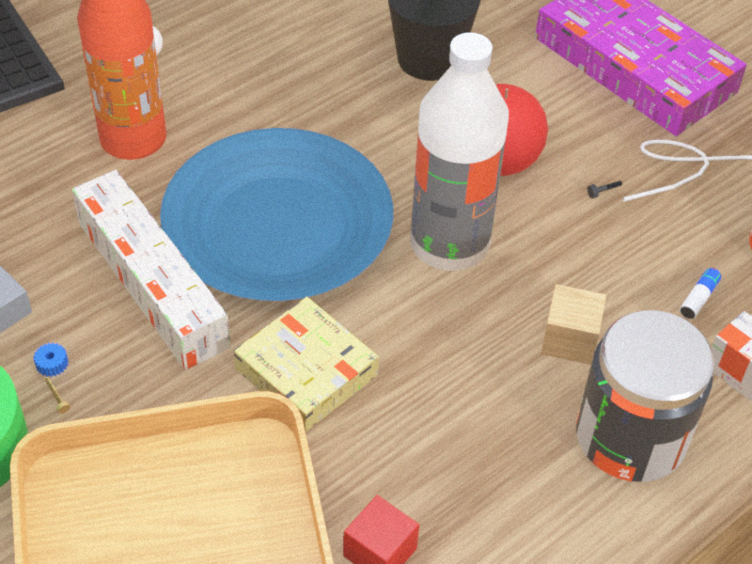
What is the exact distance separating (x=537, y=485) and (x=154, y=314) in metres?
0.323

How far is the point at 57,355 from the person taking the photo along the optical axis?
40.88 inches

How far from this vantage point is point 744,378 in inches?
40.67

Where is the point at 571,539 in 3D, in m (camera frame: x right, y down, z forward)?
(0.141, 0.185, 0.963)

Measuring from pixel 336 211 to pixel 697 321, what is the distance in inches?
12.39

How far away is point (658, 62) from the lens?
4.050 ft

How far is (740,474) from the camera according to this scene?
39.43 inches

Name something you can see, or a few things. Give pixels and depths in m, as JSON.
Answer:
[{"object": "box", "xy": [307, 361], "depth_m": 1.024}]

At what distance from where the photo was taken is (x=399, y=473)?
0.994 metres

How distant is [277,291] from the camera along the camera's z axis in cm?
107.6

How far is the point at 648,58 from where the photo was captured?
4.059 feet

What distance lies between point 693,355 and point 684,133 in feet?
1.166

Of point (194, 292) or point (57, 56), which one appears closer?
point (194, 292)

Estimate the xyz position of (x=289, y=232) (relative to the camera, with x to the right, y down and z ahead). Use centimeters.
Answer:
(-7.4, -4.2, 113.4)

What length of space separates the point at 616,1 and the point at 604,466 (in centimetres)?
50.9

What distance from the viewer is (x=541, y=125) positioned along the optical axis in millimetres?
1149

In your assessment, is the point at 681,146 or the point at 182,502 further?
the point at 681,146

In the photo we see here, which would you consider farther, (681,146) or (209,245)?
(681,146)
